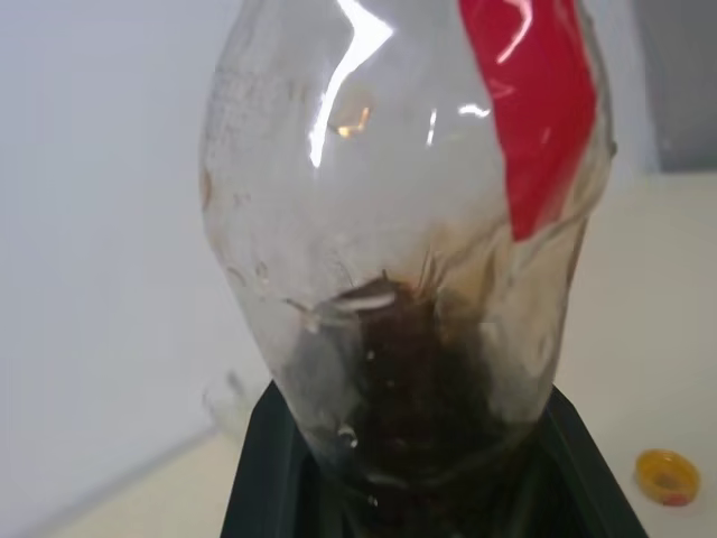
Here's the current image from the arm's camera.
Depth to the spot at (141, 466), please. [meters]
0.464 m

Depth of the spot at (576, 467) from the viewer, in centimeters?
6.6 cm

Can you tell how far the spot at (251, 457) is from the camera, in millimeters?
66 mm

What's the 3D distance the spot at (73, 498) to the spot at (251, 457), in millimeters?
524 mm

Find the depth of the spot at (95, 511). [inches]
16.6 in

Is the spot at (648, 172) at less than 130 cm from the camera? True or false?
true

